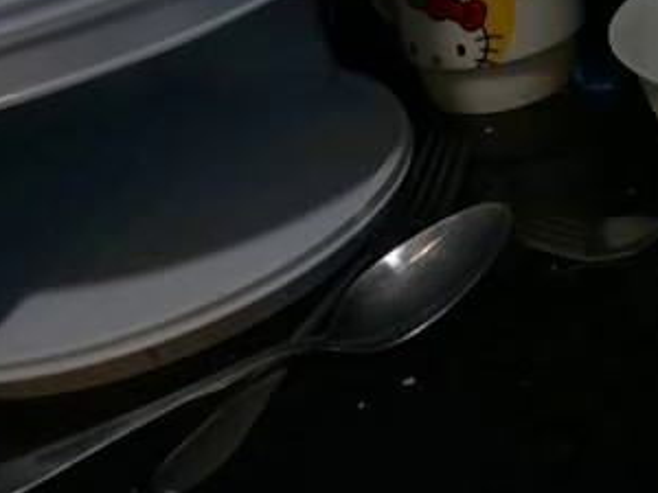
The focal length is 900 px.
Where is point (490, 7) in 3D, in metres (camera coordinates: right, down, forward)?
(0.063, -0.092, 0.352)

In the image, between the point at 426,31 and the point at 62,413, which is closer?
the point at 62,413

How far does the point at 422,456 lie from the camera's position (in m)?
0.216

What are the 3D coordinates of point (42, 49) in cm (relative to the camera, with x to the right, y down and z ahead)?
(-7.2, -4.9, 24.6)

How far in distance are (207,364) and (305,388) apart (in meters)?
0.039

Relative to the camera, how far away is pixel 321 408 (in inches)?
9.56

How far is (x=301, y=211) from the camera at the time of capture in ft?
1.042

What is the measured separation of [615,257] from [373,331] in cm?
7.7

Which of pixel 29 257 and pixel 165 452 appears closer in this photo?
pixel 165 452

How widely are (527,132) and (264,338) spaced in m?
0.142

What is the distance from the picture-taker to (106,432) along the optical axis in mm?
261

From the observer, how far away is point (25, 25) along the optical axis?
24.1cm

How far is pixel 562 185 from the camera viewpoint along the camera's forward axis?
30.9 centimetres

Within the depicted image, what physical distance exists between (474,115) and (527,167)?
5.6 cm

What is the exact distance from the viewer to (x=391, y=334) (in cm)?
25.8

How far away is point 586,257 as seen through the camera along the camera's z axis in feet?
0.880

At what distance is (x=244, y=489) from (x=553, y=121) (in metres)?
0.203

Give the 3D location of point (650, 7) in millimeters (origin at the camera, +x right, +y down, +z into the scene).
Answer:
(111, -83, 307)

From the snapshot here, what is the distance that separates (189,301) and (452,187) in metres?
0.103

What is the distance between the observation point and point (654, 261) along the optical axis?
257 millimetres

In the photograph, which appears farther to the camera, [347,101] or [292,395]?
[347,101]
